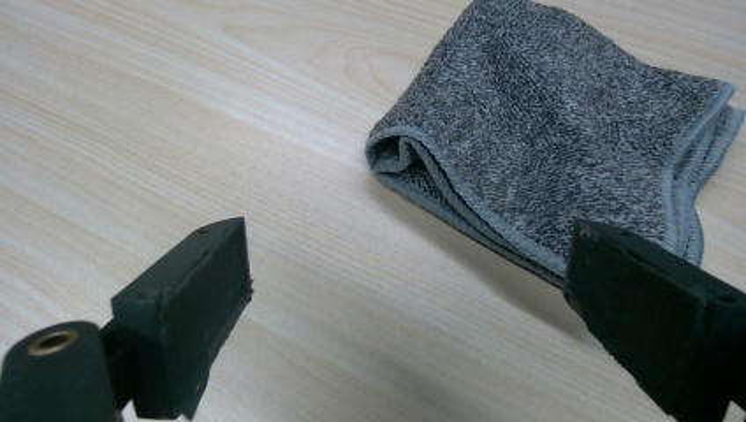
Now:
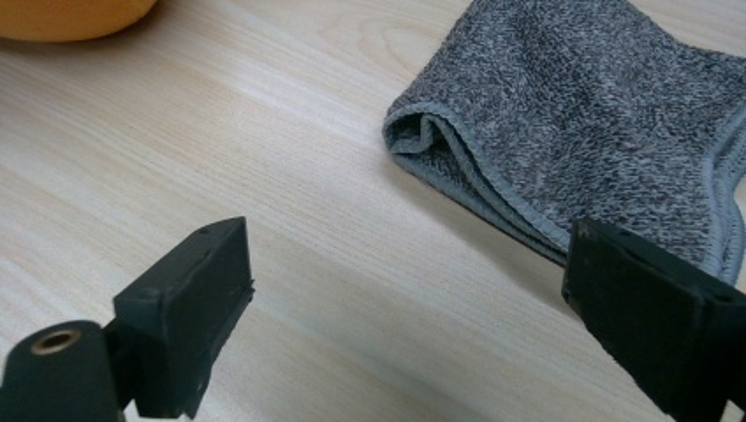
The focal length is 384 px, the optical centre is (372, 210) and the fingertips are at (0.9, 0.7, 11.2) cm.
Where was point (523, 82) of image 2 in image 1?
[496, 103]
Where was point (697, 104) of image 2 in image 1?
[657, 120]
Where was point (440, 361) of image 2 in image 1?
[421, 365]
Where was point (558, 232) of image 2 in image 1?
[527, 243]
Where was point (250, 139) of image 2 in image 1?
[244, 162]
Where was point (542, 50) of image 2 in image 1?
[512, 73]
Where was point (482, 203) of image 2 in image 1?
[459, 216]
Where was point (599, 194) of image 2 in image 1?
[563, 206]
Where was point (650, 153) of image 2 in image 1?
[609, 168]
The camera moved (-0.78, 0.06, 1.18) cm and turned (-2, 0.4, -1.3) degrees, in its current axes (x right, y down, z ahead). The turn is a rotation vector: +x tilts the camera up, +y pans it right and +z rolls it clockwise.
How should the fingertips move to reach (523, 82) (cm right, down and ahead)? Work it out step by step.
Same point in image 1: (496, 103)
Lens distortion: small
With the camera's turn undone = (496, 103) rotated by (2, -0.4, 1.3) degrees = (497, 92)
Parallax in x = 497 - 523 = -26 px
Pixels from centre = 497 - 372 = 125 px
Depth = (focal length × move right - pixels from centre × move ahead) / parallax = (384 × (-0.78) - 125 × 1.18) / (-26) = (-299.52 - 147.5) / (-26) = -447.02 / (-26) = 17.2 cm
Right of the camera = (x - centre x) × depth / focal length = (523 - 372) × 17.2 / 384 = 6.8 cm
Down from the camera = (y - centre y) × depth / focal length = (82 - 210) × 17.2 / 384 = -5.7 cm
From the fingertips = (right, down, depth) - fingertips = (6.8, -5.7, 17.2) - (0.9, 0.7, 11.2) = (5.9, -6.4, 6.0) cm
Between the fingers? no
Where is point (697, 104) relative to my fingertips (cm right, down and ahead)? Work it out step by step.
Same point in image 1: (657, 120)
Lens distortion: small
With the camera's turn undone = (657, 120) rotated by (2, -0.4, 1.3) degrees = (657, 113)
Parallax in x = 657 - 697 = -40 px
Pixels from centre = 657 - 372 = 285 px
Depth = (focal length × move right - pixels from centre × move ahead) / parallax = (384 × (-0.78) - 285 × 1.18) / (-40) = (-299.52 - 336.3) / (-40) = -635.82 / (-40) = 15.9 cm
Right of the camera = (x - centre x) × depth / focal length = (697 - 372) × 15.9 / 384 = 13.5 cm
Down from the camera = (y - centre y) × depth / focal length = (104 - 210) × 15.9 / 384 = -4.4 cm
From the fingertips = (right, down, depth) - fingertips = (13.5, -4.4, 15.9) - (0.9, 0.7, 11.2) = (12.6, -5.1, 4.7) cm
Between the fingers? no
